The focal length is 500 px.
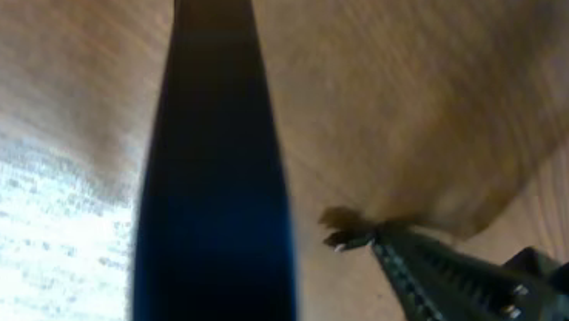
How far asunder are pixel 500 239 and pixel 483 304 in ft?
0.417

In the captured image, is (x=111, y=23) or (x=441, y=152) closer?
(x=111, y=23)

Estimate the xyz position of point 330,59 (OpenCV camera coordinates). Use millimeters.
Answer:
(14, -32, 166)

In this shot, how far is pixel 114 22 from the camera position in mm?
120

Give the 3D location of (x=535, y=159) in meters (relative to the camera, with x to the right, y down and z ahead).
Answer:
(0.138, 0.000, 0.298)

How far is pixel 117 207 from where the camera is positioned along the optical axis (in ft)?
0.517

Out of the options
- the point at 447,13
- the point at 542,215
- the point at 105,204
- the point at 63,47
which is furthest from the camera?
the point at 542,215

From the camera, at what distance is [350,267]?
270 mm

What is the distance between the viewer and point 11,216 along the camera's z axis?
138mm

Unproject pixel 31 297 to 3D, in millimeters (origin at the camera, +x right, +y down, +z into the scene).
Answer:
(-88, 48, 163)

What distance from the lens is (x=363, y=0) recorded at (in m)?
0.158

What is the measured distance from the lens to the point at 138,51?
128mm

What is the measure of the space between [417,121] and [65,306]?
0.156 m

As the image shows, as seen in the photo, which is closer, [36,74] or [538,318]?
[36,74]

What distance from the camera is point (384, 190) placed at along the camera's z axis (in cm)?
23.6

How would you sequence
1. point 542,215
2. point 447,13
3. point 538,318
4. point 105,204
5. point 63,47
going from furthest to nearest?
point 542,215 → point 538,318 → point 447,13 → point 105,204 → point 63,47

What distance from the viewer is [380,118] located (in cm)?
19.9

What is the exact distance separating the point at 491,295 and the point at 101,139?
196mm

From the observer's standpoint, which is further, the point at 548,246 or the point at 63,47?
the point at 548,246

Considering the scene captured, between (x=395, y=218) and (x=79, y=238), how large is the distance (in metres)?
0.159

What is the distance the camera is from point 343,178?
0.697ft

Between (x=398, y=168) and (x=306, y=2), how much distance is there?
0.349 feet

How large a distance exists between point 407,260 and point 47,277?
16.1 cm
